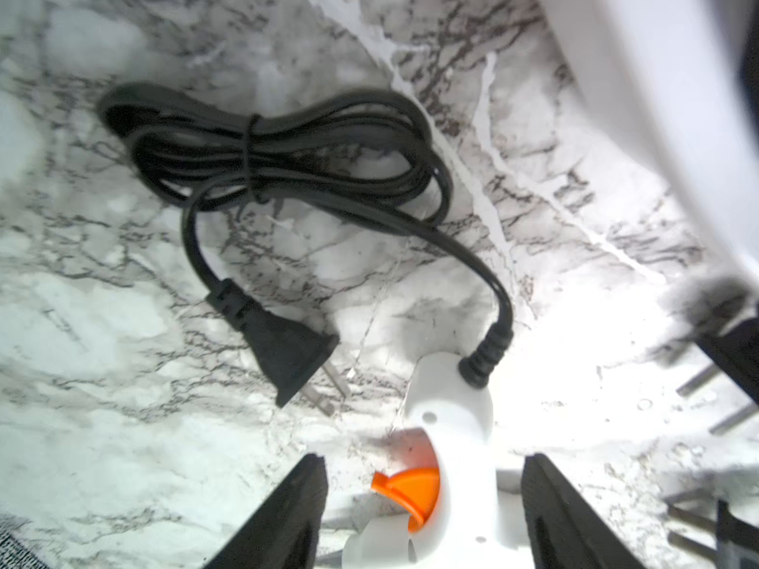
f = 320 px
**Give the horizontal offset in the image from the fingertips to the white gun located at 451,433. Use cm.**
Right 1.1 cm

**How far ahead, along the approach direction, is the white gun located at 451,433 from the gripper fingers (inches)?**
0.4 in

